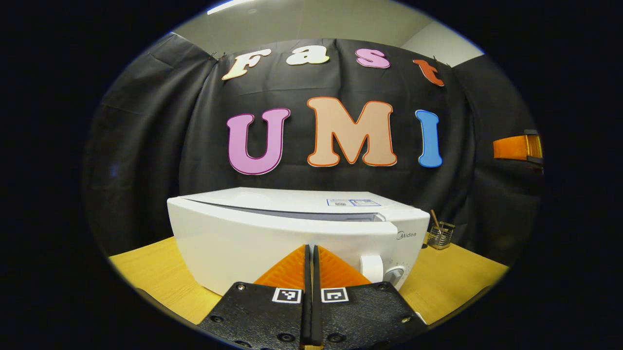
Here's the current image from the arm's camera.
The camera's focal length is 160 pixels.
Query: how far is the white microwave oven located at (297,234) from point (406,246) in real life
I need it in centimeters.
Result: 14.0
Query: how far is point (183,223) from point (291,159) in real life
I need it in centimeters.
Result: 43.3
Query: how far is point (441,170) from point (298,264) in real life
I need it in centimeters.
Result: 72.1
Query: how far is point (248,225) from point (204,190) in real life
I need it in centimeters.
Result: 63.6
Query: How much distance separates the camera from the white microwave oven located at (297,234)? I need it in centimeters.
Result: 13.6
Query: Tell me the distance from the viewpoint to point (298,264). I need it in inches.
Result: 4.0
